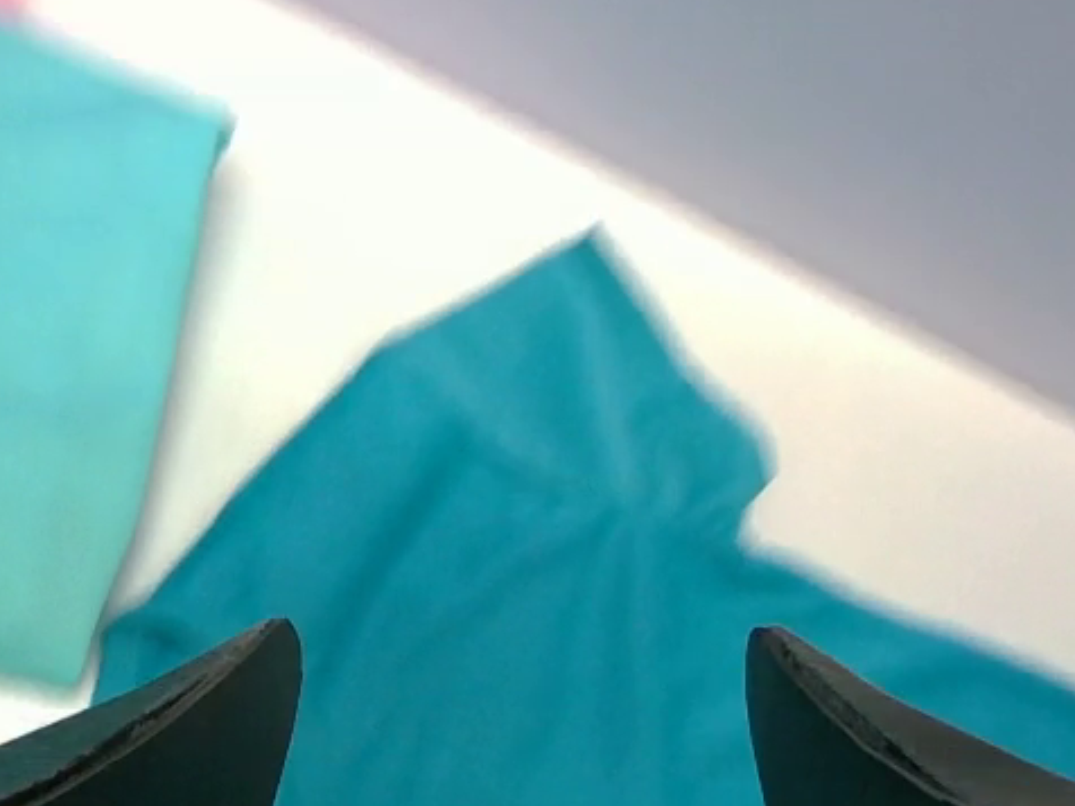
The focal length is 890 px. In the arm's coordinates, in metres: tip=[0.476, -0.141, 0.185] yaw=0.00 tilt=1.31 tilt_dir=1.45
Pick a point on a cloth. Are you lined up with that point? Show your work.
Cloth: pixel (21, 190)
Going straight down, the gripper lands at: (325, 769)
Gap right in the image ≈ -0.119 m
Gap up in the image ≈ 0.157 m
Image right, in the arm's axes = (cos(yaw), sin(yaw)) = (cos(0.00), sin(0.00)) = (1.000, 0.000)
Image up, in the arm's axes = (-sin(yaw), cos(yaw)) = (0.000, 1.000)
Move = gap right * image right + gap up * image up = -0.119 * (1.000, 0.000) + 0.157 * (0.000, 1.000) = (-0.119, 0.157) m
New position = tip + move = (0.476, -0.141) + (-0.119, 0.157) = (0.357, 0.016) m
Distance to move = sqrt((-0.119)^2 + 0.157^2) = 0.197 m
Lined up (within 0.02 m)? 0.197 >= 0.02, so no
